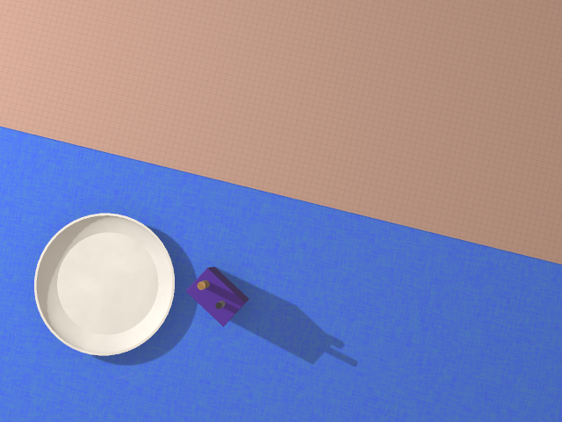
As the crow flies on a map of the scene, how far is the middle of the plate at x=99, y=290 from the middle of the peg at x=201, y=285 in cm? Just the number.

14.9

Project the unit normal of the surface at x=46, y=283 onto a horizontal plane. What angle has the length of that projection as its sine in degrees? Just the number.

30

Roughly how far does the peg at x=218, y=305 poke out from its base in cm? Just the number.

3.4

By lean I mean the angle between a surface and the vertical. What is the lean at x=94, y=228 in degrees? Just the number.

63

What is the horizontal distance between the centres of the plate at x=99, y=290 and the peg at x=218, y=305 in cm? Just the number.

17.2

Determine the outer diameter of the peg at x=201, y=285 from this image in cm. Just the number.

1.0

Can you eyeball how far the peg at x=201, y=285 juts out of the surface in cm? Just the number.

3.7

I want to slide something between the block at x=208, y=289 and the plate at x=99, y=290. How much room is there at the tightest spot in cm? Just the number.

2.5

